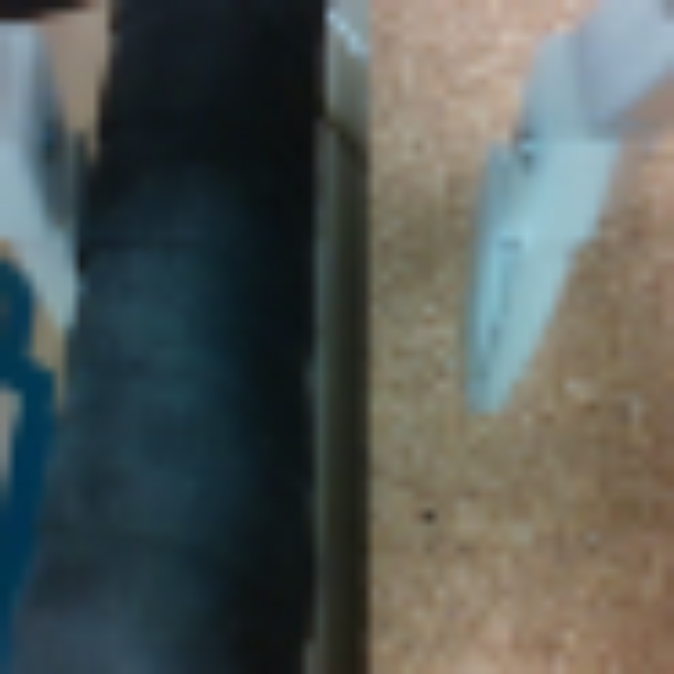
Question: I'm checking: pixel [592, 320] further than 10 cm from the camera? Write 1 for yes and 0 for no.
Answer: 1

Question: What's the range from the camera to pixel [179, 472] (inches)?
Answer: about 4.9 in

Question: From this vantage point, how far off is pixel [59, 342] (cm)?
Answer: about 22.6 cm

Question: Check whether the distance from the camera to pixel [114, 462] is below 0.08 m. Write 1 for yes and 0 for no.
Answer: 0

